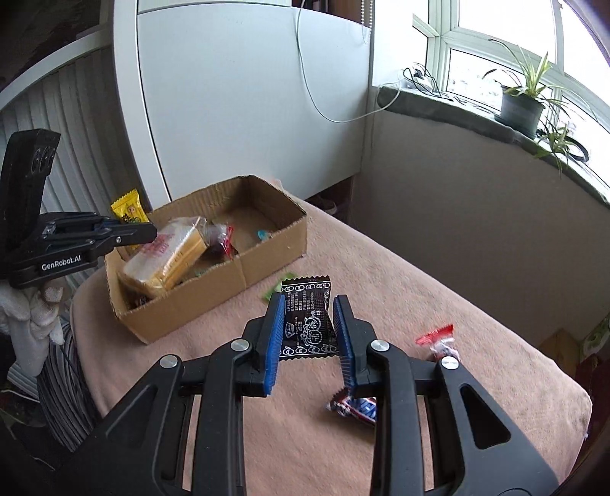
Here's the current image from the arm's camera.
Checking the red-wrapped sweet @ x=223, y=238 against the black snack packet @ x=307, y=316, the farther from the camera turns out to be the red-wrapped sweet.
Checking the open cardboard box @ x=266, y=263 against the surface at x=214, y=147, the farther from the camera turns out to be the surface at x=214, y=147.
Checking the surface at x=467, y=192 against the surface at x=325, y=179, the farther from the camera turns out to be the surface at x=325, y=179.
Checking the surface at x=354, y=99 against the surface at x=353, y=240, the farther from the camera turns out to be the surface at x=354, y=99.
Checking the surface at x=372, y=55 against the surface at x=258, y=224, the farther from the camera turns out to be the surface at x=372, y=55.
Measured point to point, the red-wrapped sweet @ x=223, y=238 and the open cardboard box @ x=266, y=263 are 7.6 cm apart.
